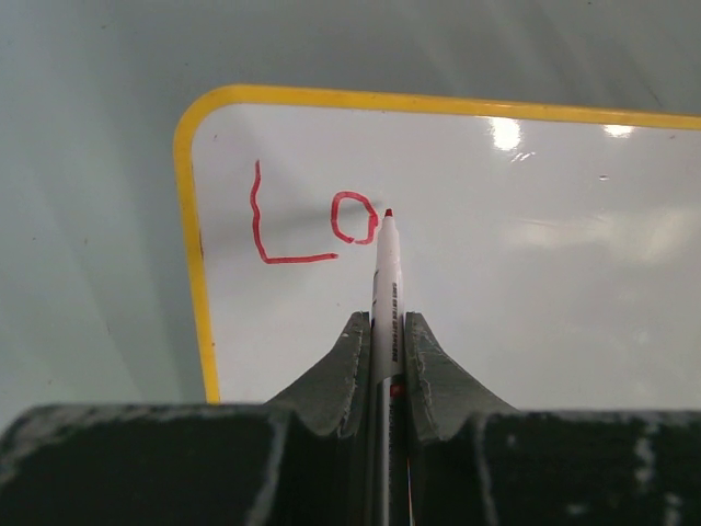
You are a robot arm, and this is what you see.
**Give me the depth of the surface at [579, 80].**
Approximately 46.4 centimetres.

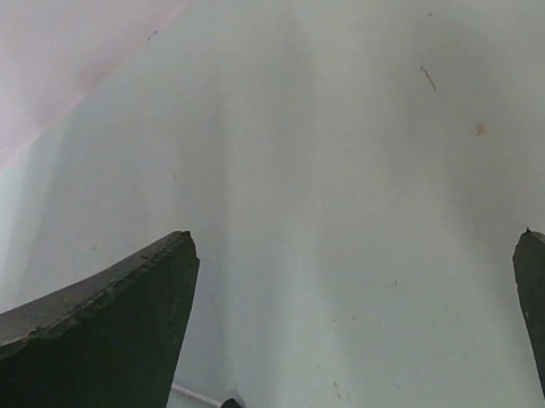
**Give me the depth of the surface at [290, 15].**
Approximately 48.0 centimetres.

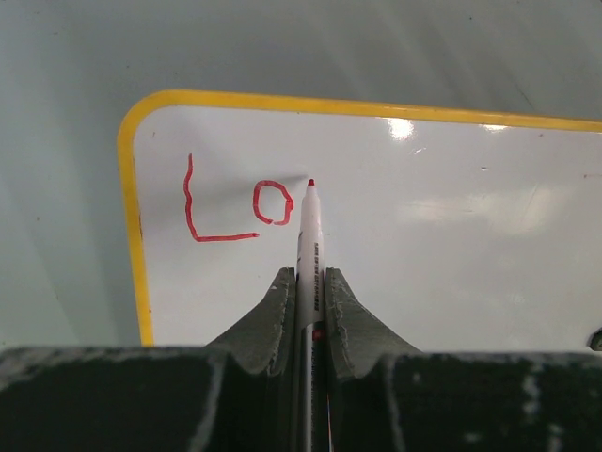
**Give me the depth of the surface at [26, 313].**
Approximately 32.6 centimetres.

